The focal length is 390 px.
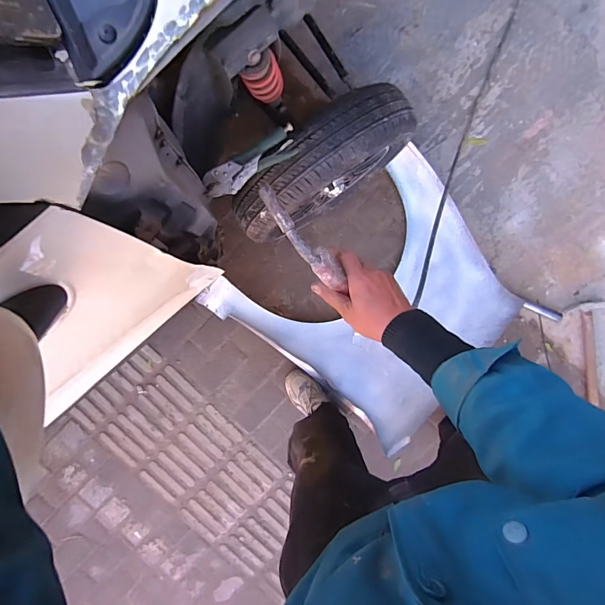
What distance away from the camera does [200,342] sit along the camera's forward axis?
139.2 cm

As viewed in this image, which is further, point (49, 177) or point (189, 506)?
point (189, 506)

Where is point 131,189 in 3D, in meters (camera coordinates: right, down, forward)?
(-0.204, -0.135, 0.471)

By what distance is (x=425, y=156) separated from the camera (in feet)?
4.329

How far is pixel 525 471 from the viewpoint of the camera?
354mm

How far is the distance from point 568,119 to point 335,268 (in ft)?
3.811

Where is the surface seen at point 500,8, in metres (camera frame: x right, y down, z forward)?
(0.591, -0.876, 1.175)

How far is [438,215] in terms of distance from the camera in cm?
123.4

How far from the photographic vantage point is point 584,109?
3.952 feet

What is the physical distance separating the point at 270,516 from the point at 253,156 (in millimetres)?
1257

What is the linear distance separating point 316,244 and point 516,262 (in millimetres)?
677

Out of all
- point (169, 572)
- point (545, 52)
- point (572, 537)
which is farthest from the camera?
point (169, 572)

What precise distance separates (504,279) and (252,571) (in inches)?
54.70

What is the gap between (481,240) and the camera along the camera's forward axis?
1.334 meters

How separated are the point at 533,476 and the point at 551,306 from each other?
119.2 centimetres

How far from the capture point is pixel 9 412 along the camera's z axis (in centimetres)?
32.9

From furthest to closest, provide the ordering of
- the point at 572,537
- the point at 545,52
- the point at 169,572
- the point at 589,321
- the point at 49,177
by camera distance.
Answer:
the point at 169,572
the point at 589,321
the point at 545,52
the point at 49,177
the point at 572,537

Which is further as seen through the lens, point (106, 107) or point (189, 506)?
point (189, 506)

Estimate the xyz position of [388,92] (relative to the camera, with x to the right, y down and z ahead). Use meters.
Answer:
(0.191, -0.465, 0.874)

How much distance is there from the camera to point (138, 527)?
1457mm

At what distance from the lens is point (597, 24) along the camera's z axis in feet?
3.745

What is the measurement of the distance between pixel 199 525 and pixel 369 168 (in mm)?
1388

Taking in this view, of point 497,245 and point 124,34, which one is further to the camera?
point 497,245
